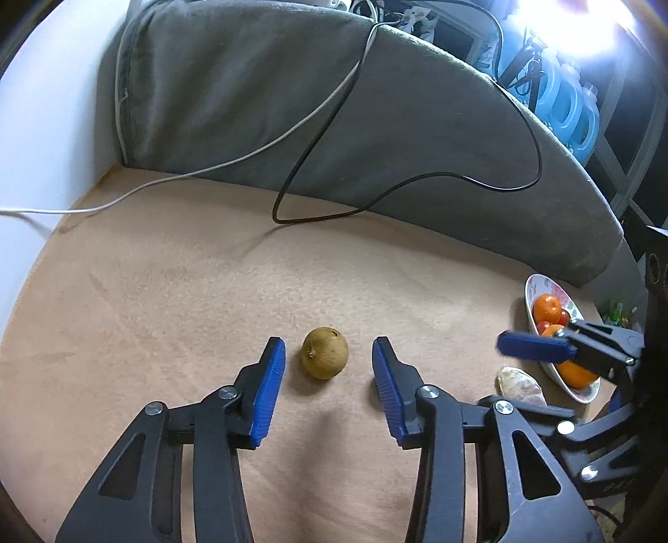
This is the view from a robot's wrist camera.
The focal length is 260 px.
With x growing to the right, is centre_x minus the grey sofa cushion at 214,78's x greater than zero? yes
If the gripper is at the image centre, which way, left or right, must it move in the image to get away from the tan cloth at 149,298? right
